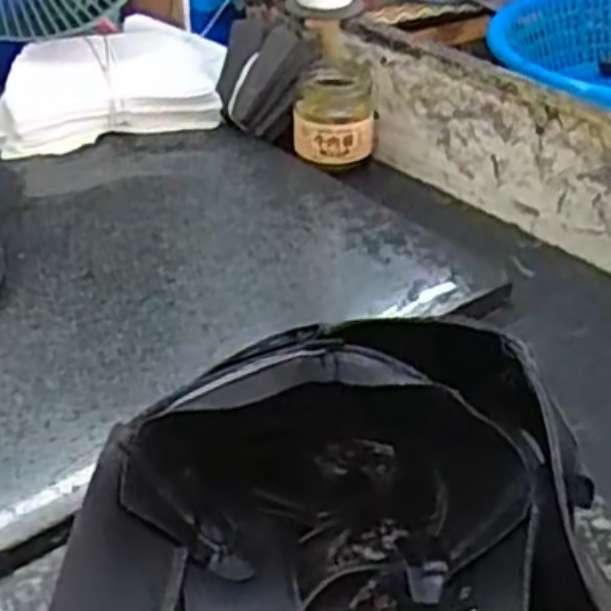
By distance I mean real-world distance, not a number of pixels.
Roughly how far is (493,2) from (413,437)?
158.6cm

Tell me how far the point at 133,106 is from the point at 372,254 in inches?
10.13

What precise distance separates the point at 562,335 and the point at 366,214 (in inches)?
6.20

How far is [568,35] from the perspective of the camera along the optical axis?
5.389ft

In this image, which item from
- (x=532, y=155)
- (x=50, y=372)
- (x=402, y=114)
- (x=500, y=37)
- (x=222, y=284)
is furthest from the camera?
(x=500, y=37)

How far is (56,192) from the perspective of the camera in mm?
722

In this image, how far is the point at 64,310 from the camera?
0.539 m

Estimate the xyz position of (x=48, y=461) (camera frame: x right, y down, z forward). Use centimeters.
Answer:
(-12.2, 7.4, 43.7)

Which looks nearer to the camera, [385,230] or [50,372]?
[50,372]

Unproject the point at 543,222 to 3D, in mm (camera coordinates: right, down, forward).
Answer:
(162, -57, 638)

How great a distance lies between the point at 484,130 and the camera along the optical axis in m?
0.639

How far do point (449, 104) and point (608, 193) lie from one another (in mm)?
135

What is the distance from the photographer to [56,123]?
2.326 ft

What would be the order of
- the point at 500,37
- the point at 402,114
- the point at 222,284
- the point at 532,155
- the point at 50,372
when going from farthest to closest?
1. the point at 500,37
2. the point at 402,114
3. the point at 532,155
4. the point at 222,284
5. the point at 50,372

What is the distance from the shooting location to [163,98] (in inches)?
28.53

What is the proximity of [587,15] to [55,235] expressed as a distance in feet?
4.375

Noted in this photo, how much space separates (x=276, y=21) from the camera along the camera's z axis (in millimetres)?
751

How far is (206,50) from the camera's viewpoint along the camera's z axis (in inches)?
31.37

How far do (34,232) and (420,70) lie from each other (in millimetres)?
295

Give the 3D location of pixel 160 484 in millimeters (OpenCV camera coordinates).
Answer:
(-54, 66, 341)

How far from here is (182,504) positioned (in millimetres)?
349

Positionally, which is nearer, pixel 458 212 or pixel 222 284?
pixel 222 284

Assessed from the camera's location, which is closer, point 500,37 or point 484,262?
point 484,262
